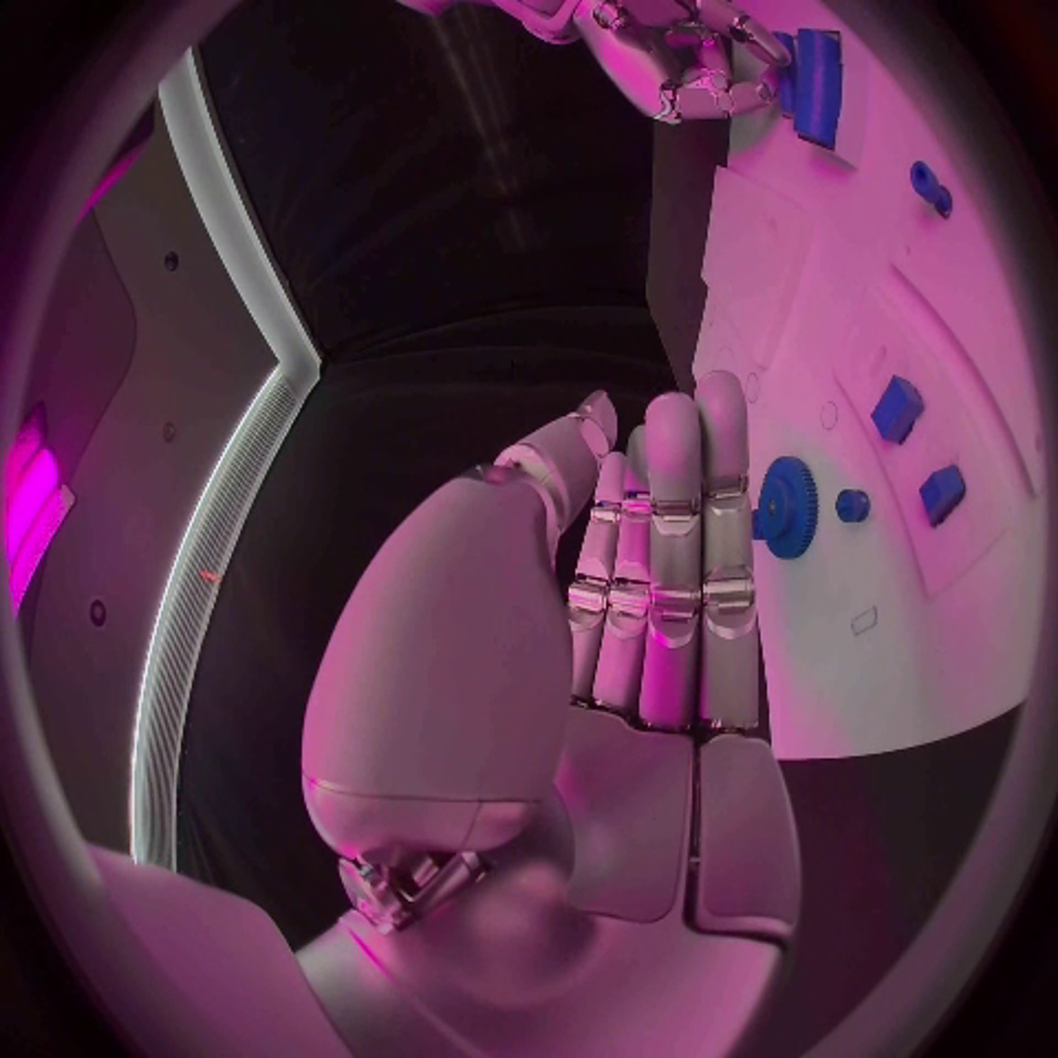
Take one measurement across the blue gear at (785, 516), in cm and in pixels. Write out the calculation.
Real span ≈ 5.9 cm
Edges: (785, 457), (785, 558)
Span in the image = 558 - 457 = 101 px
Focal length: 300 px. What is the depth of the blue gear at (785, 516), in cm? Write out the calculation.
Distance = focal length * real span / span in the image = 300 * 5.9 / 101 = 17.5 cm
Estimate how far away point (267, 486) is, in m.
1.062
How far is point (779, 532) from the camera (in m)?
0.172
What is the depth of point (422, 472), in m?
0.822
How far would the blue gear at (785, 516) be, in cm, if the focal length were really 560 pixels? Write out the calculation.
Distance = focal length * real span / span in the image = 560 * 5.9 / 101 = 32.7 cm
